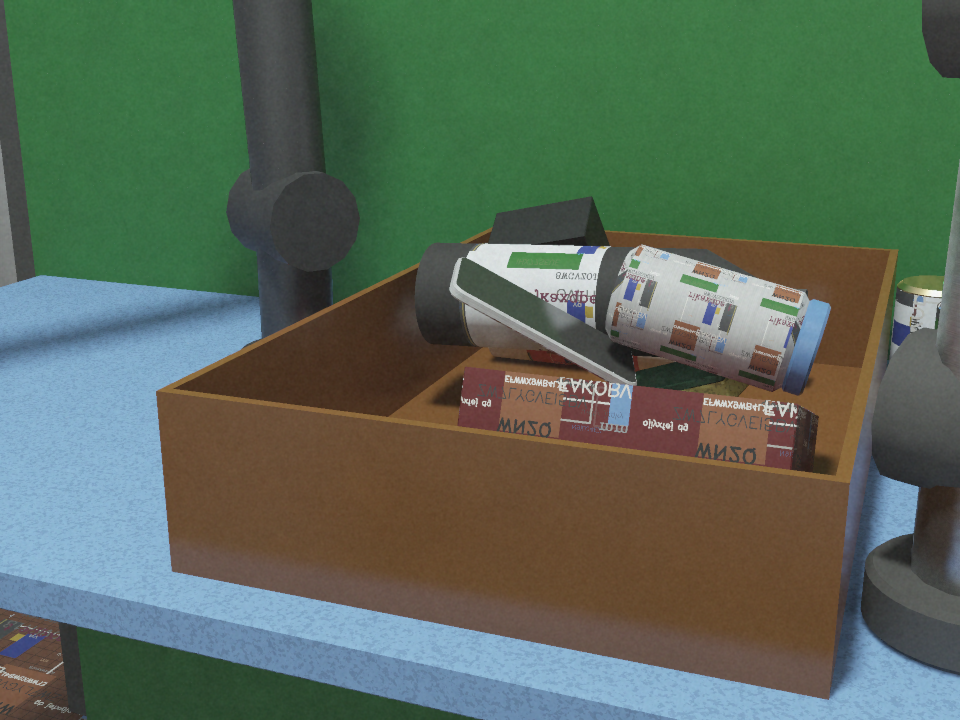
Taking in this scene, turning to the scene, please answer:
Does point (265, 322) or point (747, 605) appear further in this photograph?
point (265, 322)

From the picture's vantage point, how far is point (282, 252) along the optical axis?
1.005 metres

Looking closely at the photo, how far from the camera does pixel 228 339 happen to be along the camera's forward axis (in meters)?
1.248

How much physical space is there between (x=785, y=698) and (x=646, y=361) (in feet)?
1.701

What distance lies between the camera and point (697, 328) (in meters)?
0.805

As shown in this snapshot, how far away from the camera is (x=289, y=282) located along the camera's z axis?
1.038m

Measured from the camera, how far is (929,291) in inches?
36.76

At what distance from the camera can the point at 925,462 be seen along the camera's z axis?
2.029 ft

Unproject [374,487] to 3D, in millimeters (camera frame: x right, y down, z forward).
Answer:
(-60, 72, 663)

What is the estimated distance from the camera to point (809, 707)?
59.1 centimetres

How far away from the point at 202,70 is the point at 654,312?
0.783 m

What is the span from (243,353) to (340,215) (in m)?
0.283

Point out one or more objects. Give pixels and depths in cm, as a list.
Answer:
- phone (541, 322): 83.4 cm

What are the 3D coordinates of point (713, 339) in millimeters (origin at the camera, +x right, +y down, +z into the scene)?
(161, -14, 803)

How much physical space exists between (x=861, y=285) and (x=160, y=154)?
2.752ft

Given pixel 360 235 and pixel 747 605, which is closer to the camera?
pixel 747 605

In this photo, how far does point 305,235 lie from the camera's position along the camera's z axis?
1014 mm

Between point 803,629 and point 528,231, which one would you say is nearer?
point 803,629
